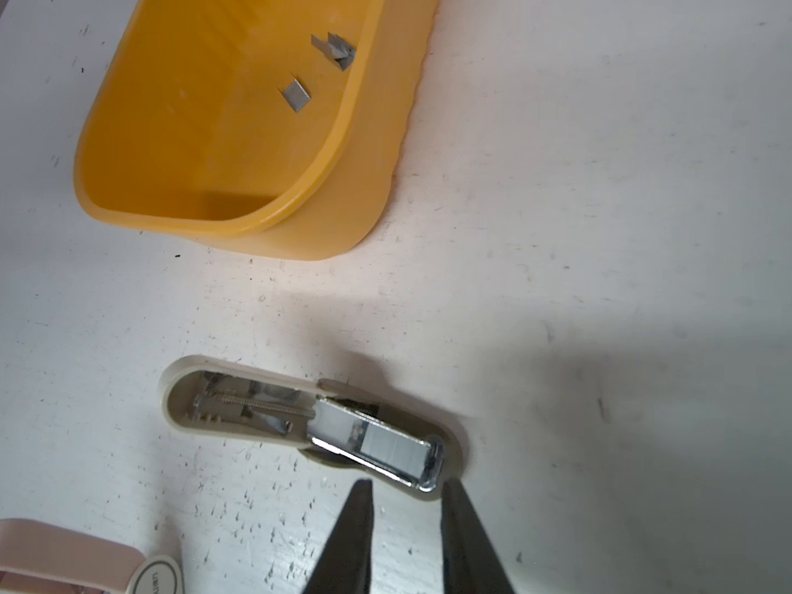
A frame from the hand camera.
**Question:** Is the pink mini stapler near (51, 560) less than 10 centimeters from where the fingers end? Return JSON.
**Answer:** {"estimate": false}

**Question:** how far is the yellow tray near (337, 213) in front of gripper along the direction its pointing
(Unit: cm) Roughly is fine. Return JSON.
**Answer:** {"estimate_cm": 9}

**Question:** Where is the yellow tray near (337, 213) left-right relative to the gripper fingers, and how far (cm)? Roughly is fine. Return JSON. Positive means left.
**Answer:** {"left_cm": 3}

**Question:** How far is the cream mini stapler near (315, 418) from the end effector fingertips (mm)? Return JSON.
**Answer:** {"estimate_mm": 73}

